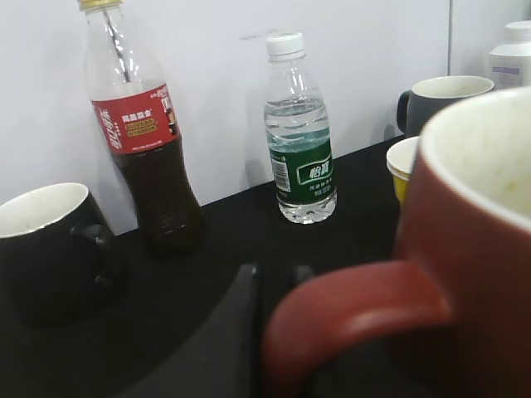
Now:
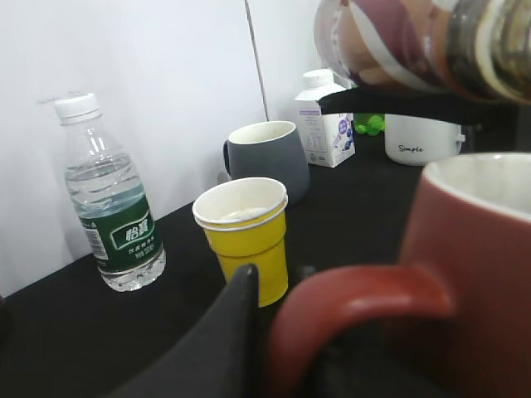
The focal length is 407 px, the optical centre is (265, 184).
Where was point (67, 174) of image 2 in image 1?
[266, 108]
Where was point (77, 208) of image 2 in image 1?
[269, 140]
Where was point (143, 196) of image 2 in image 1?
[329, 138]
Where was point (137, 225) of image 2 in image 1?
[320, 165]
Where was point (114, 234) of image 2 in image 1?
[300, 169]
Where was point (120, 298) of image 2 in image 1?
[292, 229]
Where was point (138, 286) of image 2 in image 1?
[311, 221]
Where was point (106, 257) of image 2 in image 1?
[289, 189]
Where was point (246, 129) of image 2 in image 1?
[433, 82]
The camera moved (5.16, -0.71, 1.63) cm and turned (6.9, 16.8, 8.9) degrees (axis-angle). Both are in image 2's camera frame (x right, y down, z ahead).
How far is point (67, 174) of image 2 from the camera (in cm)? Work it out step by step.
Match in image 1: (266, 108)
Lens distortion: small
Corrected for the turn = (266, 108) rotated by (-6.9, -16.8, -8.9) degrees = (136, 166)
Shift in x = 136 - 67 = 69 px
Pixels from centre = 136 - 265 = -129 px
Depth = (focal length * move right - pixels from centre * move ahead) / shift = (407 * 5.16 - (-129) * 1.63) / 69 = (2100.12 - (-210.27)) / 69 = 2310.39 / 69 = 33.5 cm
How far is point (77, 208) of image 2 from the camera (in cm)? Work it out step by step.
Match in image 1: (269, 140)
Lens distortion: small
Corrected for the turn = (269, 140) rotated by (-6.9, -16.8, -8.9) degrees = (144, 198)
Shift in x = 144 - 77 = 67 px
Pixels from centre = 144 - 265 = -121 px
Depth = (focal length * move right - pixels from centre * move ahead) / shift = (407 * 5.16 - (-121) * 1.63) / 67 = (2100.12 - (-197.23)) / 67 = 2297.35 / 67 = 34.3 cm
